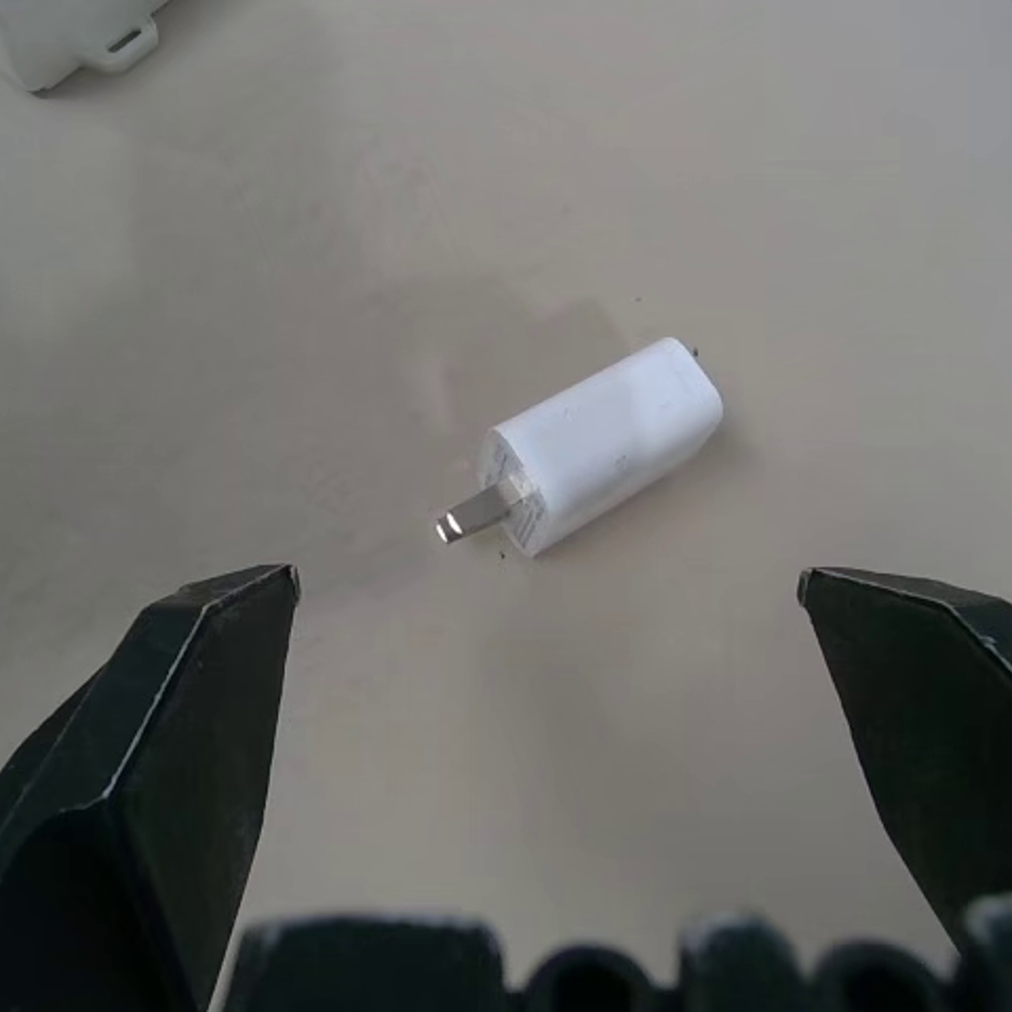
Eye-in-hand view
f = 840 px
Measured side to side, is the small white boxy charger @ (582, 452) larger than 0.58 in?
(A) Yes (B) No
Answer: A
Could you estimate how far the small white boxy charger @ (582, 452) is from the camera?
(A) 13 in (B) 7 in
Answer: B
